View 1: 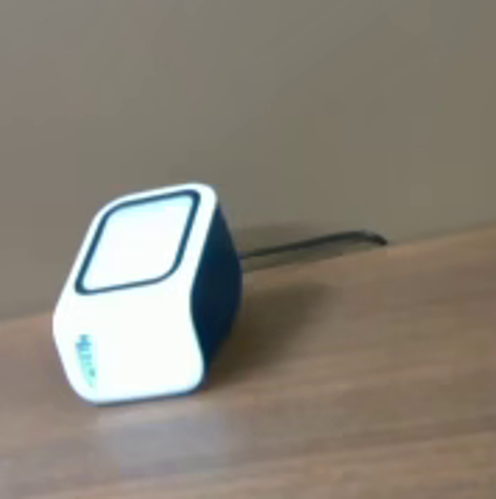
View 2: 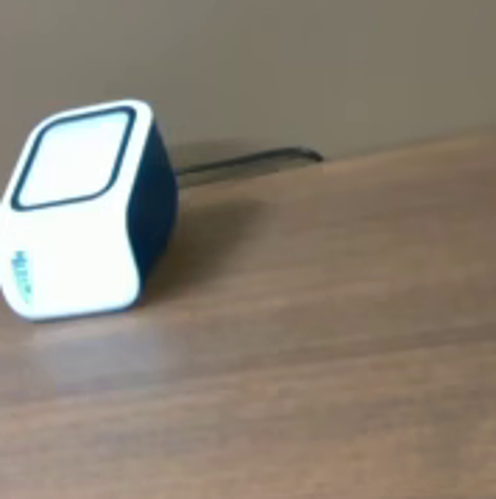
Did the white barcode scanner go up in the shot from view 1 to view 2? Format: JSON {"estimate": "yes"}
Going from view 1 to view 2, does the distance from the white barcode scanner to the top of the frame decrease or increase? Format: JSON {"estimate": "decrease"}
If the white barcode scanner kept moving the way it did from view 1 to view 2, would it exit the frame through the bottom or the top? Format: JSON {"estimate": "the top"}
